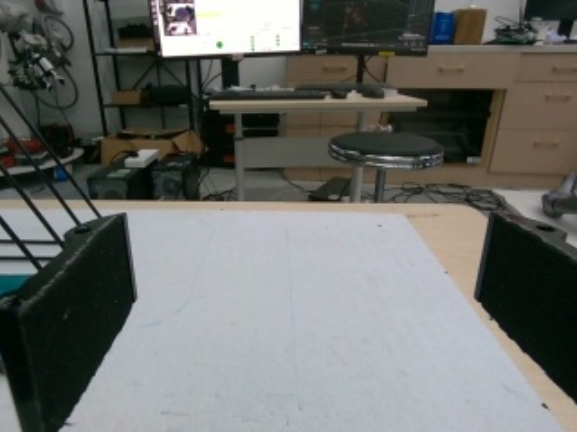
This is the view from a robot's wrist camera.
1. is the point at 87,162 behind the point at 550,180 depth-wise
yep
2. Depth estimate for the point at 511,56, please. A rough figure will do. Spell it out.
seven feet
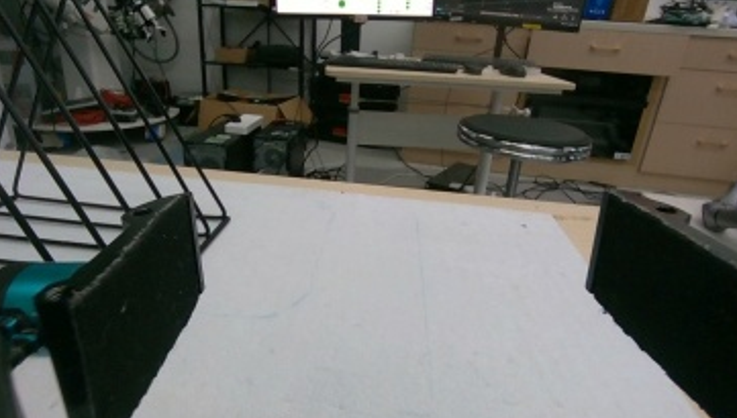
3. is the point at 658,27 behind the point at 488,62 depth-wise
yep
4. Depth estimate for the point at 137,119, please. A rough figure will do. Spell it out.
eight feet
